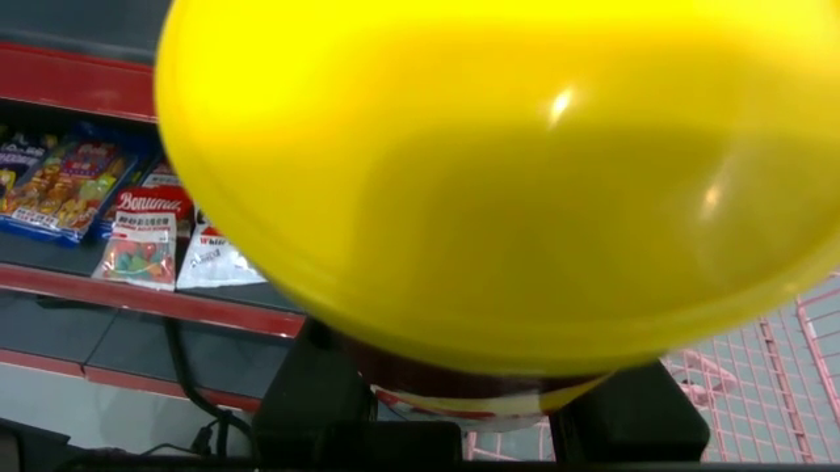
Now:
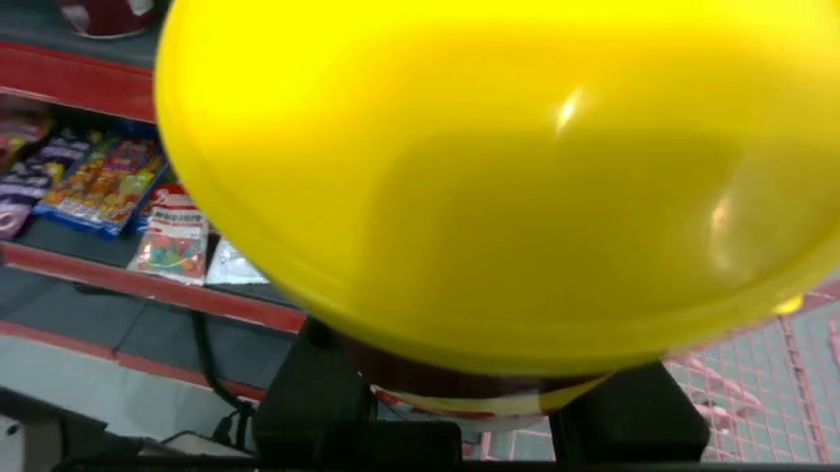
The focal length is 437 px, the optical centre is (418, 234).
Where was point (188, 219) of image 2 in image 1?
[154, 223]
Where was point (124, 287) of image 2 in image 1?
[88, 297]
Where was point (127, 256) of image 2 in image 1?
[91, 264]
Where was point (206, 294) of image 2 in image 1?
[178, 299]
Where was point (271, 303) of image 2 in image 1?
[248, 305]
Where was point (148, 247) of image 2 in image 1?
[113, 253]
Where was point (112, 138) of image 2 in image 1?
[69, 142]
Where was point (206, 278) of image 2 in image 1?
[177, 283]
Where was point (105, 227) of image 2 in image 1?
[65, 235]
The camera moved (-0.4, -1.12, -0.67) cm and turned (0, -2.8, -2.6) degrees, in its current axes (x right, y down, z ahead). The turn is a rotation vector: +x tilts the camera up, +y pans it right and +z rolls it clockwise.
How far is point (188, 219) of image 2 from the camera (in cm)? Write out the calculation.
Same point in image 1: (154, 223)
Lens distortion: small
Corrected for the turn = (154, 223) rotated by (0, 2.8, 2.6) degrees = (183, 212)
Disparity in y = 212 − 219 = -7 px, too small to triangulate
Depth by eye ≈ 70.7 cm
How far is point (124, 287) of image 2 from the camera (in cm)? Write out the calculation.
Same point in image 1: (88, 297)
Lens distortion: small
Corrected for the turn = (88, 297) rotated by (0, 2.8, 2.6) degrees = (118, 281)
Disparity in x = 118 − 124 = -6 px, too small to triangulate
Depth by eye ≈ 71.7 cm
